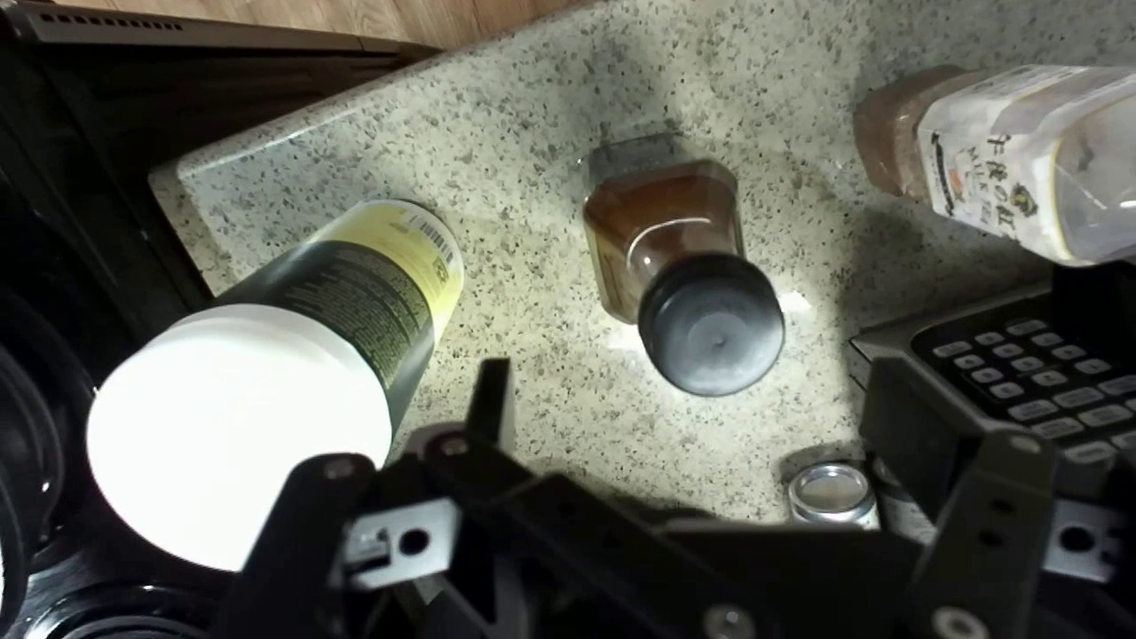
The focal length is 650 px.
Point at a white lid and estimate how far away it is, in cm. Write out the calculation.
Location: (246, 396)
Endpoints: (118, 512), (347, 343)
Apparent span = √((347 − 118)² + (512 − 343)²) = 285 px
Actual span ≈ 8.5 cm
Depth = focal length × actual span / apparent span = 650 × 8.5 / 285 = 19.4 cm
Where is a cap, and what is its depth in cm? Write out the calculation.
Location: (712, 322)
Endpoints: (686, 259), (737, 391)
Apparent span = √((737 − 686)² + (391 − 259)²) = 142 px
Actual span ≈ 4.3 cm
Depth = focal length × actual span / apparent span = 650 × 4.3 / 142 = 19.7 cm
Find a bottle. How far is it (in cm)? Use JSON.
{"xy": [1004, 147], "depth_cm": 23.7}
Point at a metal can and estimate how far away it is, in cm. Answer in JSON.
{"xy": [830, 486], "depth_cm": 43.0}
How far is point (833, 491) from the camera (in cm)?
42.6
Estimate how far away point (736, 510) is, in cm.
46.8
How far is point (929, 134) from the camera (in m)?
0.285
